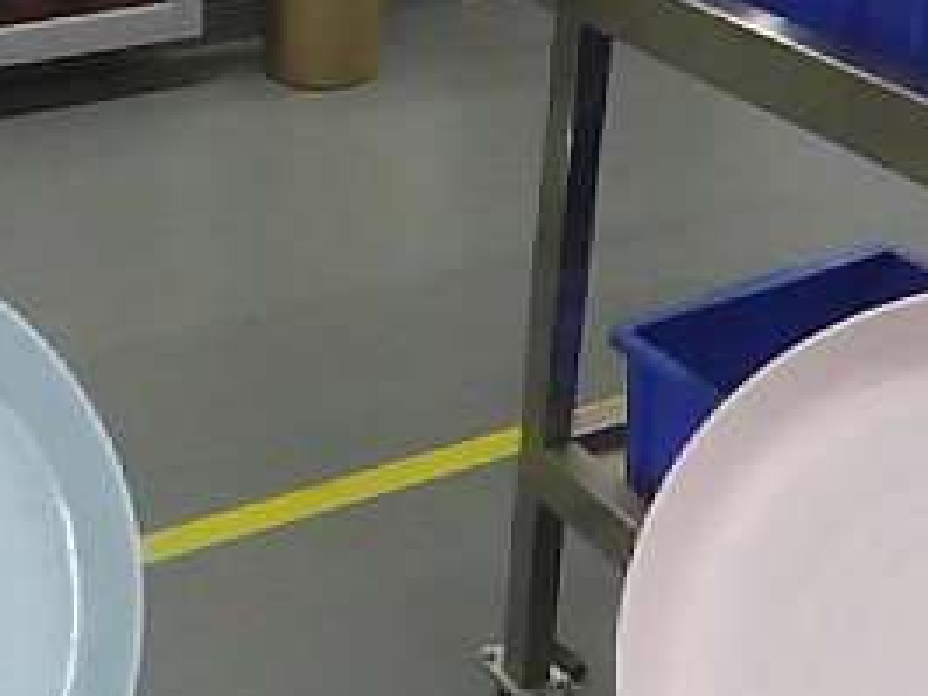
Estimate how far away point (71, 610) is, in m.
0.400
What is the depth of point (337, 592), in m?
2.105
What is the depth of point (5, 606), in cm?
39.8
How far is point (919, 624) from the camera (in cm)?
38.6
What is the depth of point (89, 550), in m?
0.404
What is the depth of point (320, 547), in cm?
219.6
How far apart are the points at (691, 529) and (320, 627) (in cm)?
168.5
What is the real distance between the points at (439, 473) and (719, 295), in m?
0.754
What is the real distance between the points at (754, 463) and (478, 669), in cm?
162.2
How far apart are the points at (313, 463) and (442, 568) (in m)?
0.273
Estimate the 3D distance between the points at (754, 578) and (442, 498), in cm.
191.8
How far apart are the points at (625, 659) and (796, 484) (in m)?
0.063
